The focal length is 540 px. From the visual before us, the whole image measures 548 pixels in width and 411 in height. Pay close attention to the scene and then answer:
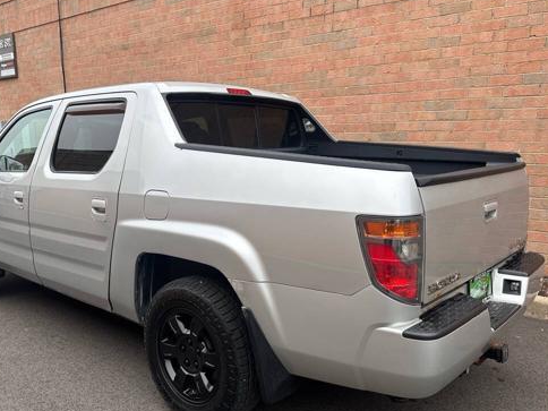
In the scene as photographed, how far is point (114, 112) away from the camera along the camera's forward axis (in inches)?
134

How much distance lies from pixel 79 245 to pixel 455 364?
2417mm

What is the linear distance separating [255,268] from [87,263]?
4.87ft

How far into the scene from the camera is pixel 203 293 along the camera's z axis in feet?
8.93

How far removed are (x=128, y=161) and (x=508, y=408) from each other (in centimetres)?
270

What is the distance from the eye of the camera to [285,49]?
736 cm

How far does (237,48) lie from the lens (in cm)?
799

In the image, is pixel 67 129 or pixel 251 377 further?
pixel 67 129

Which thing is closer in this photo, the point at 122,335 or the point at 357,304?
the point at 357,304

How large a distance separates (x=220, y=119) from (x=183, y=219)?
1.03 metres

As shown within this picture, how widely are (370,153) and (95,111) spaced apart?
6.69 feet

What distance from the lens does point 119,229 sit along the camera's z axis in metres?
3.17

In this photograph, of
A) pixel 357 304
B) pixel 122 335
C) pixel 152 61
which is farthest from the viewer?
pixel 152 61

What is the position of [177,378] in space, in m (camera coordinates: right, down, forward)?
(-0.55, 0.98, 2.98)

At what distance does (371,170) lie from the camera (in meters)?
2.23

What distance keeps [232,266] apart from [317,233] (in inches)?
20.1

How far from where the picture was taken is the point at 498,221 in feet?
9.45

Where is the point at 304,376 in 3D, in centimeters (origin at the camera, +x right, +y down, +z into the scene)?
(14, 82, 256)

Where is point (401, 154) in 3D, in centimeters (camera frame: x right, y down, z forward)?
(92, -37, 394)

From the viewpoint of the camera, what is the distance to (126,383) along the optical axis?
341 cm

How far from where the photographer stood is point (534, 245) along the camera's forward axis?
5596 mm

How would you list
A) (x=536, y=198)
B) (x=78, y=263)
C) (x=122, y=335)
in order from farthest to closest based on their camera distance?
1. (x=536, y=198)
2. (x=122, y=335)
3. (x=78, y=263)

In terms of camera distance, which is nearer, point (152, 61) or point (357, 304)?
point (357, 304)
